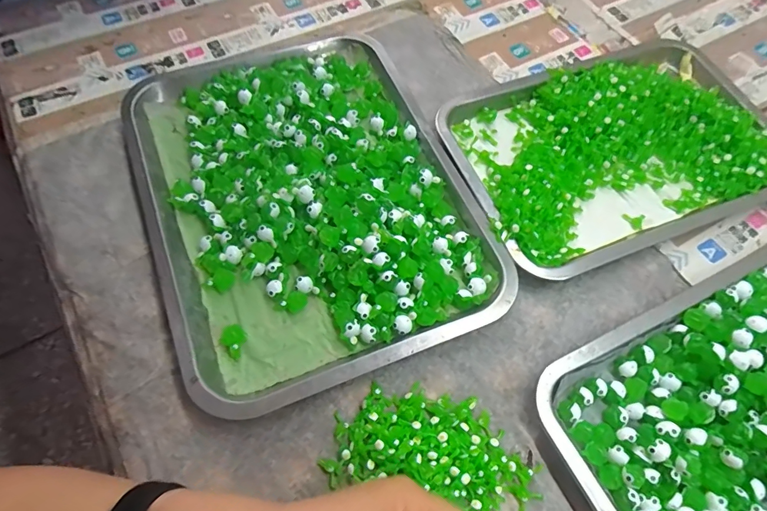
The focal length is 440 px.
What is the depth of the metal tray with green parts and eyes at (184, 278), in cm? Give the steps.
Endpoints: (241, 53), (369, 373)
Physical size ~ 30.5 cm
Size in pixels = sqrt((369 - 241)**2 + (373 - 53)**2) = 345 px
Depth = focal length * physical size / size in pixels = 440 * 30.5 / 345 = 38.9 cm
